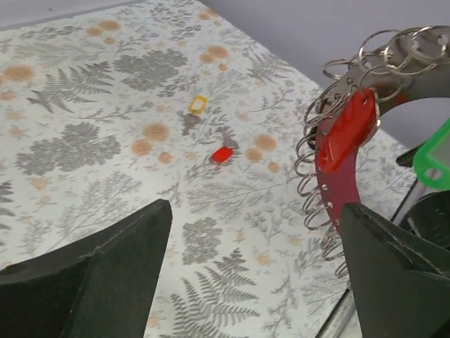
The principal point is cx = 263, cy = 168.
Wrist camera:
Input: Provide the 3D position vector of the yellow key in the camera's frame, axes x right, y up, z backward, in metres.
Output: (-0.114, 0.110, -0.616)
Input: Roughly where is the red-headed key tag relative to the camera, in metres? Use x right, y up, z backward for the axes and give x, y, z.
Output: (0.042, 0.018, -0.157)
